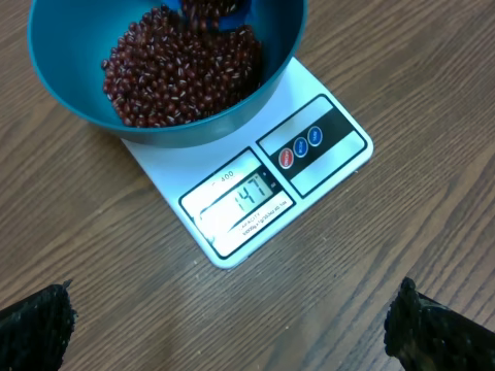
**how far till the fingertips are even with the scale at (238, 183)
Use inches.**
6.0

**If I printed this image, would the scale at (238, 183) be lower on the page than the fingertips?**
No.

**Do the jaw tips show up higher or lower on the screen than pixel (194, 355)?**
Higher.

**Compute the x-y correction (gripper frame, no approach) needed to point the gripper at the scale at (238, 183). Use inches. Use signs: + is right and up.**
0.1, -1.4

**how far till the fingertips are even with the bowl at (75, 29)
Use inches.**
7.3

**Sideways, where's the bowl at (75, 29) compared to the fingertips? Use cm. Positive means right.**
-11.2

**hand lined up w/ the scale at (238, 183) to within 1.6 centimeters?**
No.

